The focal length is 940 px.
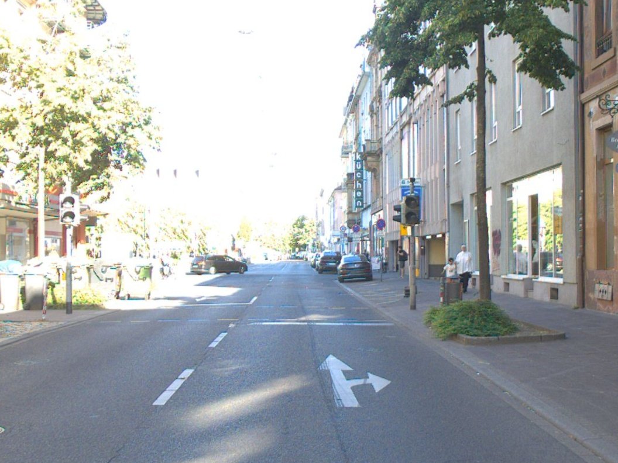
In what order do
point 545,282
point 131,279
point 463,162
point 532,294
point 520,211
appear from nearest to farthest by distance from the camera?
point 545,282 → point 532,294 → point 520,211 → point 131,279 → point 463,162

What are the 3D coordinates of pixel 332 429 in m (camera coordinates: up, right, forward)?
(-1.65, 0.20, 8.18)

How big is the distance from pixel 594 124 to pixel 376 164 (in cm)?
5115

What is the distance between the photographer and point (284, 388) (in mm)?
10577

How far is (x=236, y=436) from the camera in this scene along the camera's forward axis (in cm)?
794

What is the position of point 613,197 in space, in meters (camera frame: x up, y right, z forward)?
(0.70, 6.63, 20.53)

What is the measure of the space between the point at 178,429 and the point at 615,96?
14.2 metres

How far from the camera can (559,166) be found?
77.2ft

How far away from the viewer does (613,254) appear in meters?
20.5

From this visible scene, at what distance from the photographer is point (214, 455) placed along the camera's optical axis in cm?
710

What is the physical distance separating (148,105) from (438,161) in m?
12.9

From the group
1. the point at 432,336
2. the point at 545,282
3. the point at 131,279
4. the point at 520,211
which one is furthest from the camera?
the point at 131,279

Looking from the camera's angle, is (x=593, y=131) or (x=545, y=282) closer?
(x=593, y=131)

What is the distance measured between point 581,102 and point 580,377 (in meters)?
11.7

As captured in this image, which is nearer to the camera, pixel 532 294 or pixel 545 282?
pixel 545 282

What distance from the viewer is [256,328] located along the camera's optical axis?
19.5m

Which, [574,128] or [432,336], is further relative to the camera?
[574,128]

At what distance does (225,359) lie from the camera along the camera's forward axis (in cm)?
1346

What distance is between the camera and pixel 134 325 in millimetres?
20699

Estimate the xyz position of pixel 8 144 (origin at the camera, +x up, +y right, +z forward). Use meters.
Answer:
(2.49, -8.98, 28.40)

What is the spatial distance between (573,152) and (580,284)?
2.91 metres

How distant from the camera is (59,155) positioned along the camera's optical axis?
92.7 ft

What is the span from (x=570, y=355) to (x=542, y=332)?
9.65ft
